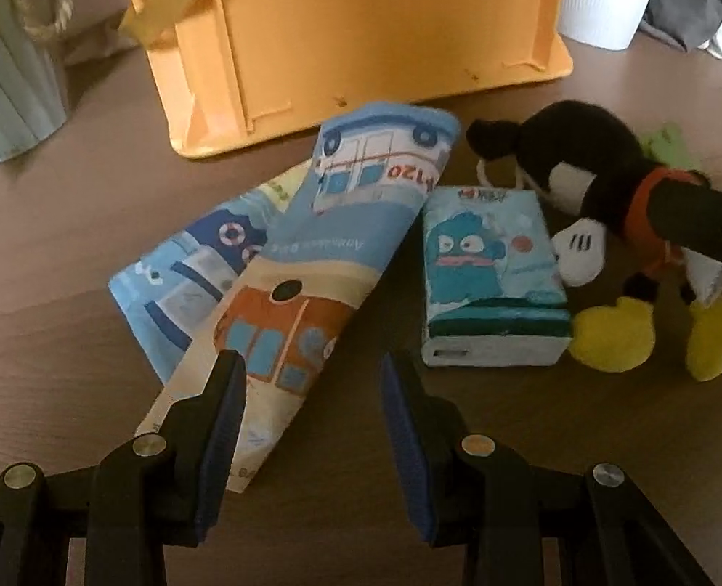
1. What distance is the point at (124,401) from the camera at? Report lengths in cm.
14.9 cm.
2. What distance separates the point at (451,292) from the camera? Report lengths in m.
Approximately 0.147 m.
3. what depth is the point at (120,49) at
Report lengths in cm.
I'd estimate 35.6 cm.
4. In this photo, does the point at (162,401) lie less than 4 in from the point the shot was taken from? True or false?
False.
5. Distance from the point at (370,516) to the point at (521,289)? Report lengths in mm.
They're about 89 mm apart.
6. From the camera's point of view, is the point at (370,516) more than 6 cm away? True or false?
True.
